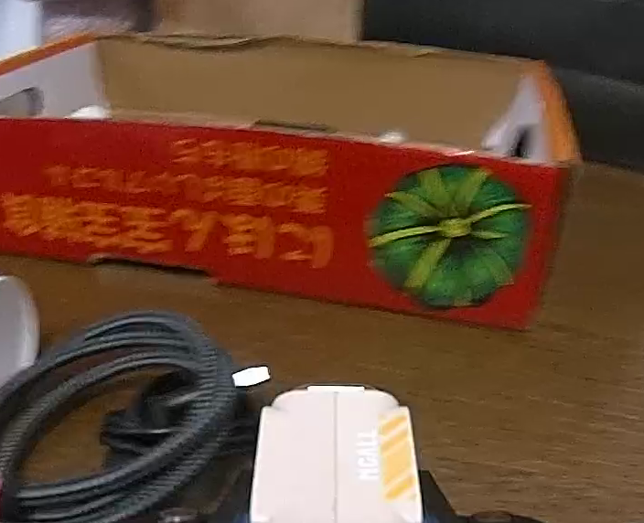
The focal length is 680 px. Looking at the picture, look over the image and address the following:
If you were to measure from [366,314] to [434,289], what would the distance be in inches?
1.17

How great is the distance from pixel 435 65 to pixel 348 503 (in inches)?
14.90

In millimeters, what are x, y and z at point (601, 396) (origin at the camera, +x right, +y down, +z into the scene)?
(102, 48, 229)

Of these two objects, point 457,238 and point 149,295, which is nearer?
point 457,238

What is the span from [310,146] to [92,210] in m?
0.10

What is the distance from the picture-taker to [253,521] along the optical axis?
0.340ft

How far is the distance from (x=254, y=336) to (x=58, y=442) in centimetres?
8.6

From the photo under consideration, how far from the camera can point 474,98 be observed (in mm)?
441

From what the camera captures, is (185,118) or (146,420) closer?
(146,420)

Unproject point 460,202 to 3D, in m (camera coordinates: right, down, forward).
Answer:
(0.050, -0.022, 0.242)

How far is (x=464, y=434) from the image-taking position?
0.687ft

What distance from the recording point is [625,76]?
0.44m

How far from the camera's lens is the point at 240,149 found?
0.25 meters

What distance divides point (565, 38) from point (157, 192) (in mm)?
325

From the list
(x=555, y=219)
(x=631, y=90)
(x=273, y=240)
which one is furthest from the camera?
(x=631, y=90)

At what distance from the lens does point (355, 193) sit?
0.820ft

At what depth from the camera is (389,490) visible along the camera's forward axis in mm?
110

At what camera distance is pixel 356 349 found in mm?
249

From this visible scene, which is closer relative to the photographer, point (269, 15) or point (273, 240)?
point (273, 240)

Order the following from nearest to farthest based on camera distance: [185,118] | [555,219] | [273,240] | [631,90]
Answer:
[555,219] → [273,240] → [631,90] → [185,118]

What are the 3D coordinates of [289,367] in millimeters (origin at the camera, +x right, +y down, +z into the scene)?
(-12, 37, 238)

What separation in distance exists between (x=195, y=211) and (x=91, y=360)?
74mm

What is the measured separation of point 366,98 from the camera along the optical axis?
1.512 ft
